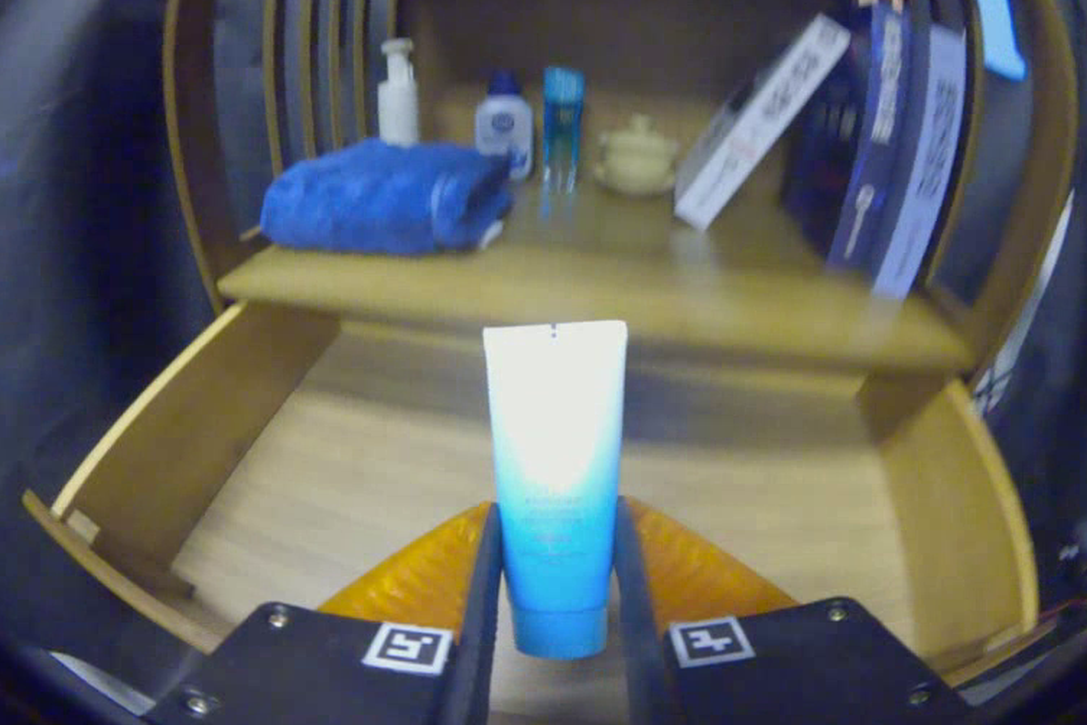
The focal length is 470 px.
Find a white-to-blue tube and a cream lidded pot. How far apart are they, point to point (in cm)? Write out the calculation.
White-to-blue tube: at (555, 470), depth ≈ 11.9 cm
Cream lidded pot: at (637, 155), depth ≈ 39.6 cm
Difference in the image plane ≈ 23.4 cm
Depth difference = 39.6 − 11.9 = 27.7 cm
Distance = √(difference in the image plane² + depth difference²) = √(23.4² + 27.7²) = 36.3 cm
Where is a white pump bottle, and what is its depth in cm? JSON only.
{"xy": [399, 94], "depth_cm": 39.2}
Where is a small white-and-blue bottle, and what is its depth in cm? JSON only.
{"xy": [504, 123], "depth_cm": 42.0}
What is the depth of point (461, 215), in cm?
28.1
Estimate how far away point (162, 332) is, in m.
0.616
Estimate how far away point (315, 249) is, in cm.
28.6
